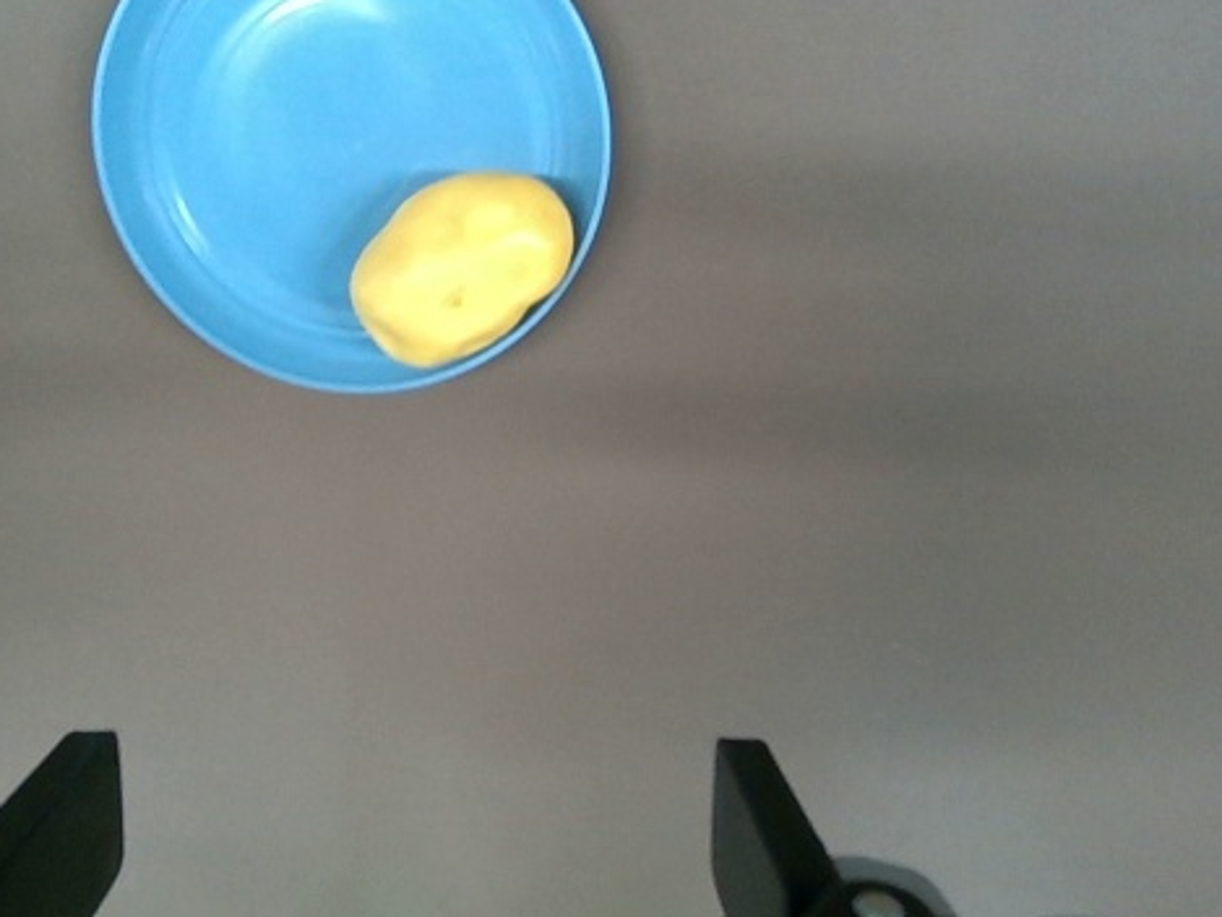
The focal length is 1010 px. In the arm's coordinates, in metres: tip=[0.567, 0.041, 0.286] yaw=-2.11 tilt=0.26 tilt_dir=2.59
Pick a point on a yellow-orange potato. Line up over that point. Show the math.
Yellow-orange potato: at (462, 267)
Where the gripper would land: (460, 320)
Gap right in the image: about 0.001 m
Gap up in the image: about 0.022 m
Image right, in the arm's axes = (cos(yaw), sin(yaw)) = (cos(-2.11), sin(-2.11)) = (-0.513, -0.858)
Image up, in the arm's axes = (-sin(yaw), cos(yaw)) = (0.858, -0.513)
Move = gap right * image right + gap up * image up = 0.001 * (-0.513, -0.858) + 0.022 * (0.858, -0.513) = (0.018, -0.012) m
Target = tip + move = (0.567, 0.041) + (0.018, -0.012) = (0.585, 0.029) m
Length of the move = sqrt(0.018^2 + (-0.012)^2) = 0.022 m
Lined up to begin with (within 0.02 m)? 0.022 >= 0.02, so no
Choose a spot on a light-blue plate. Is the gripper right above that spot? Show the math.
Light-blue plate: at (282, 102)
Where the gripper would land: (460, 320)
Gap right in the image: about -0.071 m
Gap up in the image: about 0.078 m
Image right, in the arm's axes = (cos(yaw), sin(yaw)) = (cos(-2.11), sin(-2.11)) = (-0.513, -0.858)
Image up, in the arm's axes = (-sin(yaw), cos(yaw)) = (0.858, -0.513)
Move = gap right * image right + gap up * image up = -0.071 * (-0.513, -0.858) + 0.078 * (0.858, -0.513) = (0.103, 0.021) m
Target = tip + move = (0.567, 0.041) + (0.103, 0.021) = (0.670, 0.062) m
Length of the move = sqrt(0.103^2 + 0.021^2) = 0.105 m
Lined up (within 0.02 m)? 0.105 >= 0.02, so no
